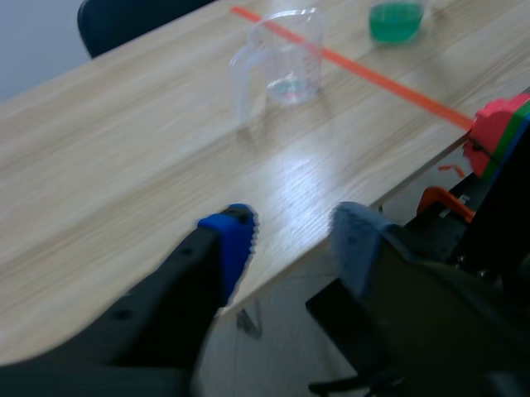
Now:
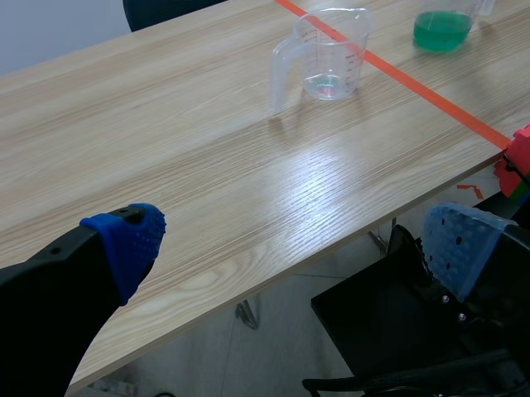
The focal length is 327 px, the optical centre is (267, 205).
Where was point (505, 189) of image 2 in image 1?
[476, 170]
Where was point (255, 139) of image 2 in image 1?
[225, 152]
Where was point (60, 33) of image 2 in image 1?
[20, 68]
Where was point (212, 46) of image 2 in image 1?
[173, 64]
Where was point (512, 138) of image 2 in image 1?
[474, 119]
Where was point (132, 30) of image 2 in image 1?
[92, 56]
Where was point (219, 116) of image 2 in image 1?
[187, 133]
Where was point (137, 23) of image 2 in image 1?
[95, 49]
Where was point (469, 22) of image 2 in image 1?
[420, 10]
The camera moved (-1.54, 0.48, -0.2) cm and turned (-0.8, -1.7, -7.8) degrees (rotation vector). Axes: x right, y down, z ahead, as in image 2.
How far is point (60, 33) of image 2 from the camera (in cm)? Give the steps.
Match in image 1: (20, 68)
Lens distortion: small
Without the rotation = (20, 68) rotated by (0.8, 1.7, 7.8) degrees = (54, 34)
Parallax in x = 54 − 60 = -6 px, too small to triangulate
Estimated depth ≈ 77.3 cm
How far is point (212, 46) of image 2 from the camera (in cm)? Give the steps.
Match in image 1: (173, 64)
Lens distortion: small
Without the rotation = (173, 64) rotated by (0.8, 1.7, 7.8) degrees = (203, 49)
Parallax in x = 203 − 212 = -9 px, too small to triangulate
Estimated depth ≈ 55.9 cm
